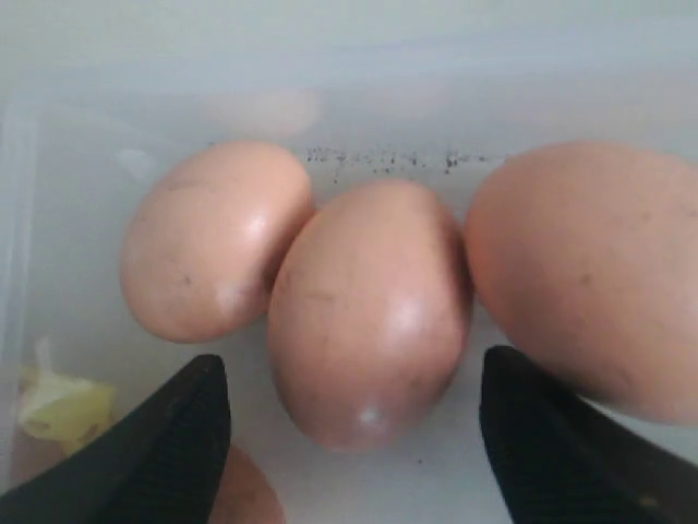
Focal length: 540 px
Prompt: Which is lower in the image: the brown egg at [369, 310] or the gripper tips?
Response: the gripper tips

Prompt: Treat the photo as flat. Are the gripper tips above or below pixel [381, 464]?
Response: above

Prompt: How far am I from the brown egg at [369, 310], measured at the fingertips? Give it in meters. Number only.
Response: 0.031

